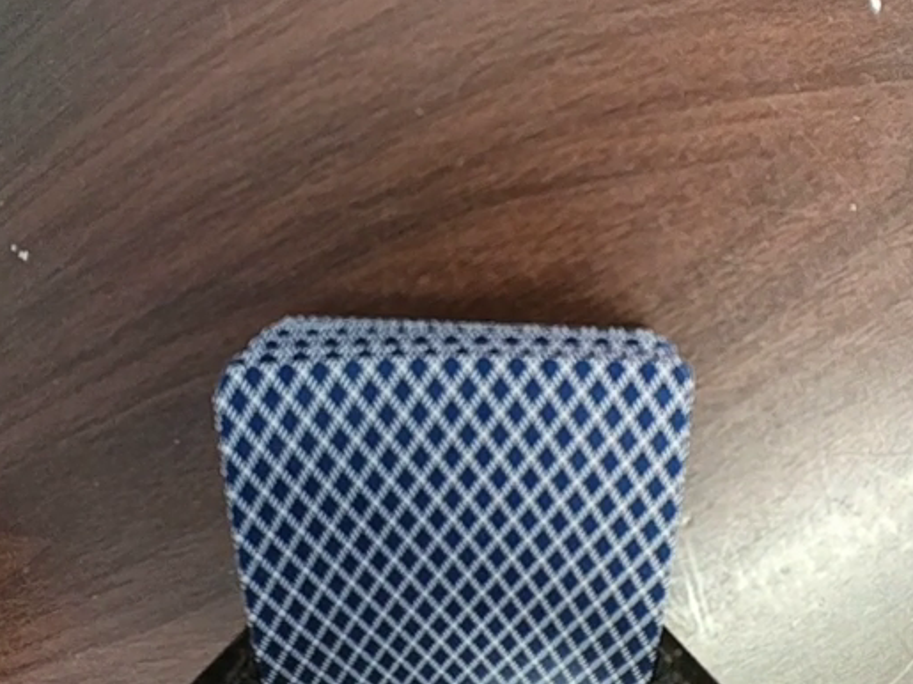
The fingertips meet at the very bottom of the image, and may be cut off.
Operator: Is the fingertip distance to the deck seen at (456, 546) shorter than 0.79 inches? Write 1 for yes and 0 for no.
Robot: 0
